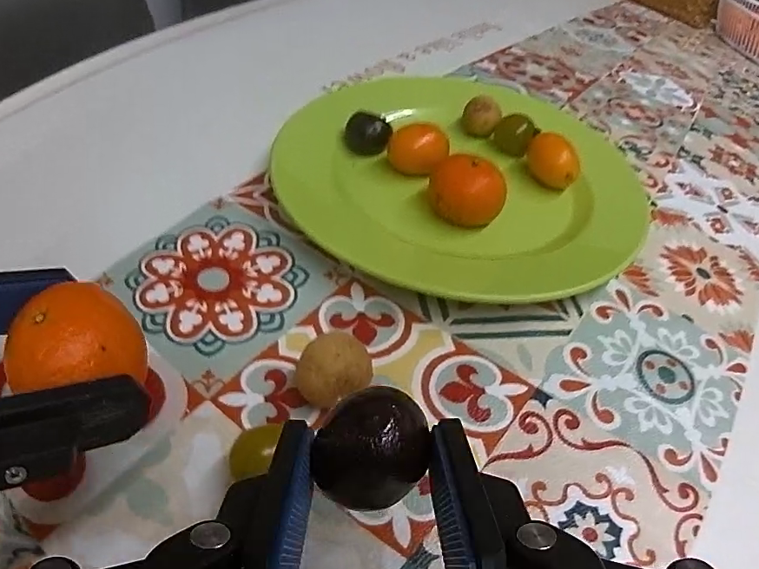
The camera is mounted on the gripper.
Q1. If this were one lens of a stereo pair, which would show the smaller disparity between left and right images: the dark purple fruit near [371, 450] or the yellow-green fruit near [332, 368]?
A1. the yellow-green fruit

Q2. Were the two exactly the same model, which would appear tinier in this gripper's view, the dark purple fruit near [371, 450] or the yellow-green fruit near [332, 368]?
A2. the yellow-green fruit

